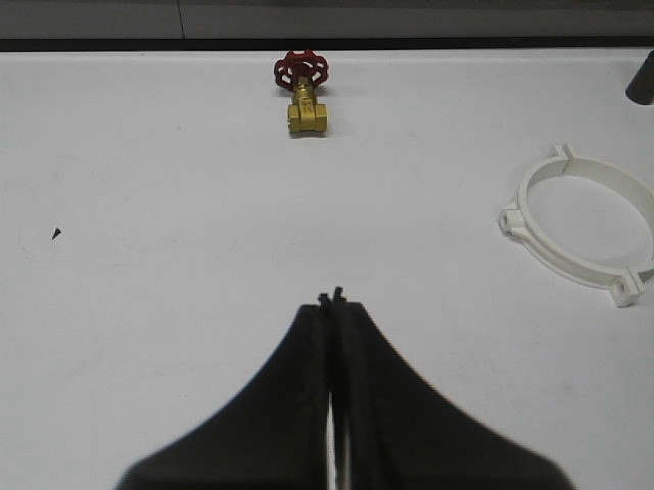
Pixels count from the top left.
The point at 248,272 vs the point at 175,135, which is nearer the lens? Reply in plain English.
Of the point at 248,272 and the point at 175,135, the shallower in depth is the point at 248,272.
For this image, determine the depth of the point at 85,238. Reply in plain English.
The distance between the lens and the point at 85,238 is 377 mm.
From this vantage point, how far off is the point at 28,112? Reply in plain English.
The photo places the point at 28,112 at a depth of 453 mm.
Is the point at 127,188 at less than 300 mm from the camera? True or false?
False
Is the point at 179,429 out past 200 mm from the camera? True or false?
True
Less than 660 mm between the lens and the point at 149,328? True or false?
True
